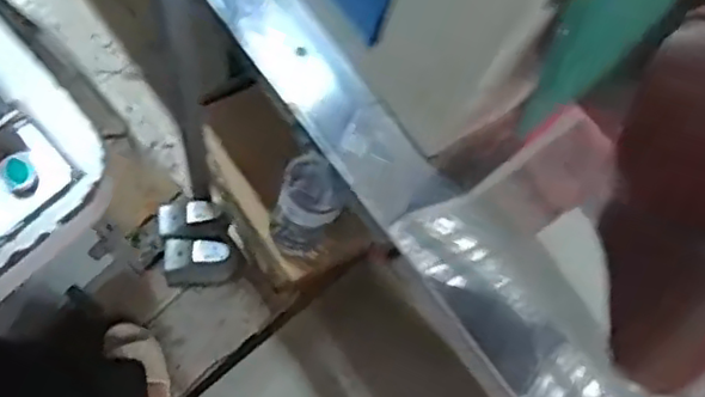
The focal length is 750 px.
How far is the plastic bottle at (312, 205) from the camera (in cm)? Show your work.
Edges: (323, 156), (291, 257)
Physical size ≈ 14.9 cm
Size in pixels = sqrt((323 - 291)^2 + (257 - 156)^2) = 106 px
Distance from the camera = focal length * physical size / size in pixels = 750 * 14.9 / 106 = 105.4 cm
